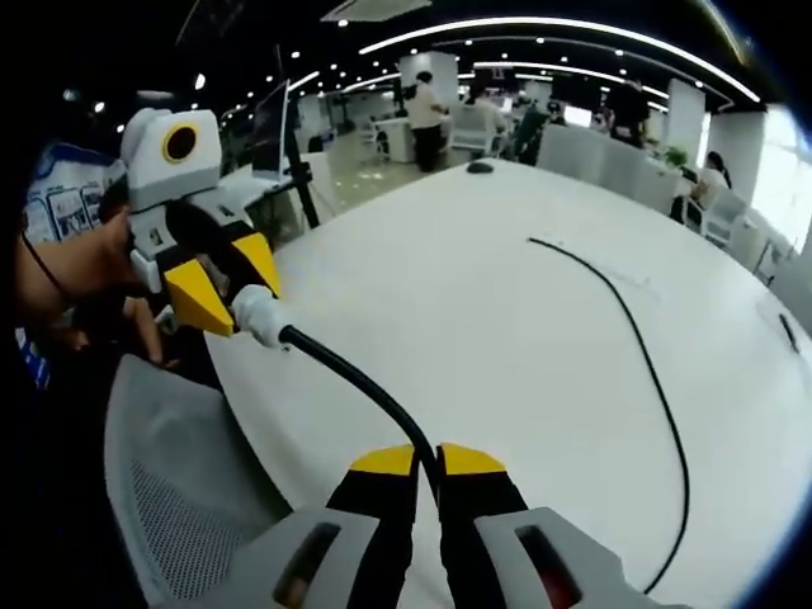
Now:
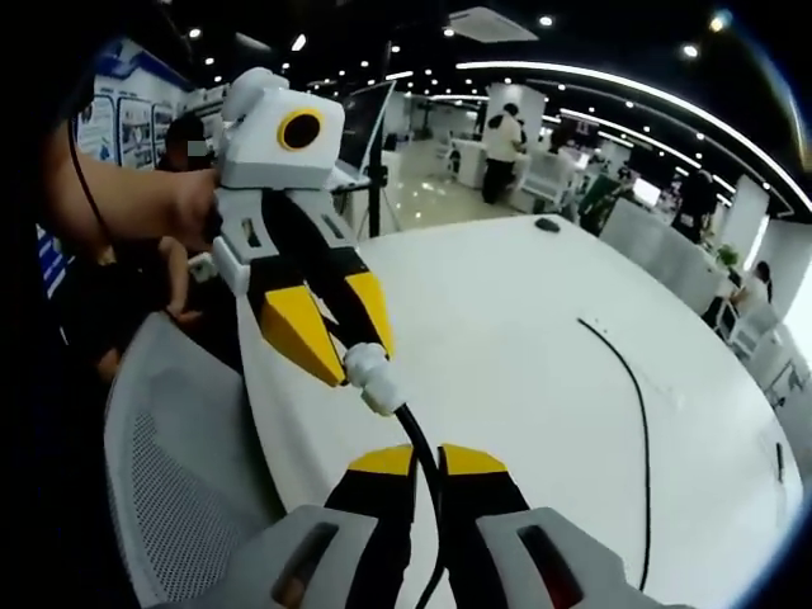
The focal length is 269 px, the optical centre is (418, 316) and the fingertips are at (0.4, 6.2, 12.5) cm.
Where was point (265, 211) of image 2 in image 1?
[168, 218]
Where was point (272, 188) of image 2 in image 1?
[172, 199]
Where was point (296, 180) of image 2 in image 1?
[189, 186]
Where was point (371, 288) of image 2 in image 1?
[257, 245]
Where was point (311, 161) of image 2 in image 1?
[198, 165]
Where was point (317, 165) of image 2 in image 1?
[204, 167]
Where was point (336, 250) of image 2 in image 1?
[227, 227]
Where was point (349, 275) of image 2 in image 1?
[235, 240]
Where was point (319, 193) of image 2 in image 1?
[215, 191]
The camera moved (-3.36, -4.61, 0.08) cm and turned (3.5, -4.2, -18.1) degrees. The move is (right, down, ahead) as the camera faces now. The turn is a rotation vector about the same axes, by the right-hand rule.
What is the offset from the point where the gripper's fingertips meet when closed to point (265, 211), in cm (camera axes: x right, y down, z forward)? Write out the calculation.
In image 1: (168, 218)
Lens distortion: too large to triangulate
Depth ≈ 13.7 cm
Right of the camera ≈ -9.4 cm
Down from the camera ≈ -6.5 cm
From the fingertips = (right, down, depth) - fingertips = (-9.4, -6.5, 13.7) - (0.4, 6.2, 12.5) = (-9.8, -12.7, 1.2) cm
If I closed now, would that point be between the fingertips? no
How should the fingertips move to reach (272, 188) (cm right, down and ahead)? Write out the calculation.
In image 1: (172, 199)
Lens distortion: too large to triangulate
Depth ≈ 13.1 cm
Right of the camera ≈ -8.8 cm
Down from the camera ≈ -7.7 cm
From the fingertips = (right, down, depth) - fingertips = (-8.8, -7.7, 13.1) - (0.4, 6.2, 12.5) = (-9.2, -13.9, 0.6) cm
If I closed now, would that point be between the fingertips? no
